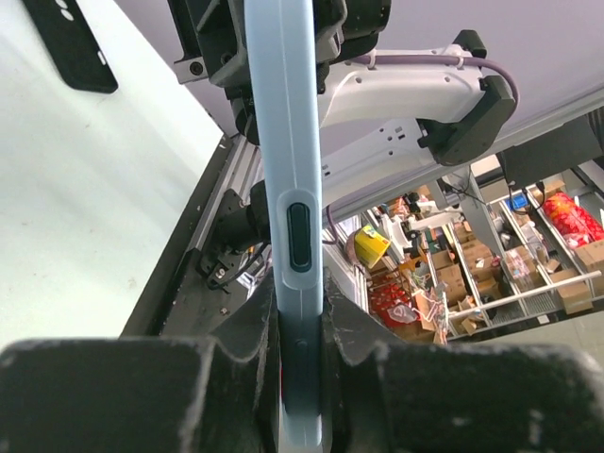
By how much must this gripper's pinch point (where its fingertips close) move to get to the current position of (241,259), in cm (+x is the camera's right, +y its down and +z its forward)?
(-10.2, 3.1, 44.4)

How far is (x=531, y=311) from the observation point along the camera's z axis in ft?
12.699

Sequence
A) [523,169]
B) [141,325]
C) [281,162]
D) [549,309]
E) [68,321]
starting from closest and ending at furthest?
[281,162] < [68,321] < [141,325] < [523,169] < [549,309]

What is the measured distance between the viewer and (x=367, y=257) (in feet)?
3.409

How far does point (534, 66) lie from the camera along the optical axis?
0.704 metres

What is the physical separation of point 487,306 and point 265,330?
4.373 metres

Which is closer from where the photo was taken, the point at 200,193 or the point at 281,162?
the point at 281,162

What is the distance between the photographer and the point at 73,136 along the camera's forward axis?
1.394 ft

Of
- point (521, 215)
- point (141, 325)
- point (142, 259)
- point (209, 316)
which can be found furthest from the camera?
point (521, 215)

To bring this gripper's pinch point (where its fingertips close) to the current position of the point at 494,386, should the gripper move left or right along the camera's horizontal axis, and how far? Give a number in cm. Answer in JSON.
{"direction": "right", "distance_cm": 1.8}

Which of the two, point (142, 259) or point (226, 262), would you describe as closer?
point (142, 259)

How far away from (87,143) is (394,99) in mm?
358

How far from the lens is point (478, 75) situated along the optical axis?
1.166 ft

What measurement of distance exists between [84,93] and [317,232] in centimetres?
50.3

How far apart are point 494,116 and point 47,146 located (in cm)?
47.0

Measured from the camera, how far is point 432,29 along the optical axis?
2.194ft

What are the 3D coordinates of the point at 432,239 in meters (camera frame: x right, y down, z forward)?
(1.569, 0.125, 4.537)

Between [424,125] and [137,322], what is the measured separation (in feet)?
1.310

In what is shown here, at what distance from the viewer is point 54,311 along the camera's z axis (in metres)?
0.333

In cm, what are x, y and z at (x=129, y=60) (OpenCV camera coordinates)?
(-27.3, -26.2, 56.8)

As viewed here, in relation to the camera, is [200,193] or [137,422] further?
[200,193]

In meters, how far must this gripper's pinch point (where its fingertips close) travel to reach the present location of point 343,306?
0.052

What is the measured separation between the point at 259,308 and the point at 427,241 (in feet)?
15.340

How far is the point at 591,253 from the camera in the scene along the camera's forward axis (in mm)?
3611

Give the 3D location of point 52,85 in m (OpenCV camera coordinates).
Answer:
(-0.297, -0.169, 0.428)

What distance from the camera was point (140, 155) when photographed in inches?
19.99

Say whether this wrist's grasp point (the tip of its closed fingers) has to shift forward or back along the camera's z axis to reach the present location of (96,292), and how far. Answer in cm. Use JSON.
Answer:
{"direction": "forward", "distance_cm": 22.6}
